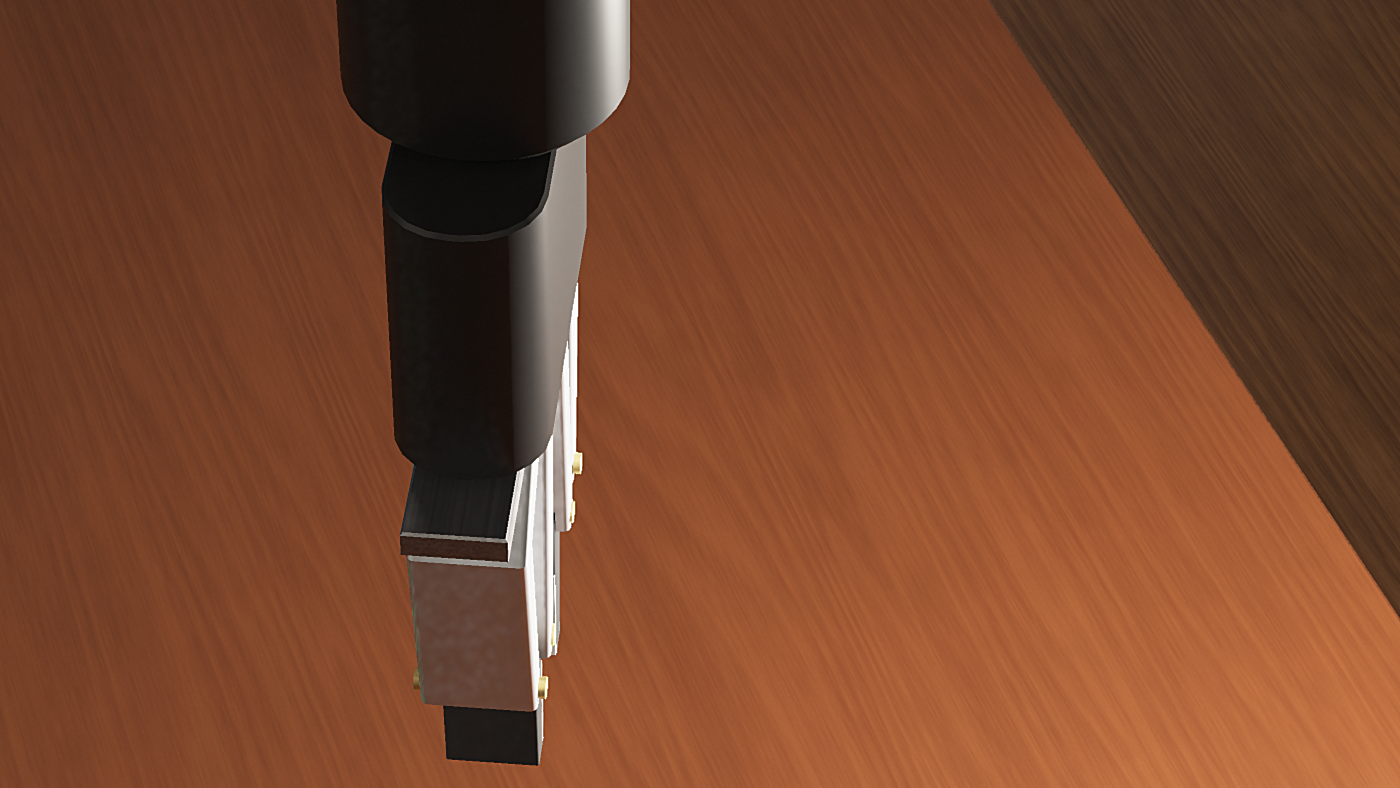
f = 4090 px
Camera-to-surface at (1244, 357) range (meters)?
2.63
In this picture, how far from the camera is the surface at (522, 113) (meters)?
0.73
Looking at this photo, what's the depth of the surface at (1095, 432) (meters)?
1.48
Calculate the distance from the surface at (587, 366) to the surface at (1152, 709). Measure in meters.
0.26
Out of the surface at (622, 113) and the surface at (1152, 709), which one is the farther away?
surface at (622, 113)
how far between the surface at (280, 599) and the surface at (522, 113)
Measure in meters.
0.70
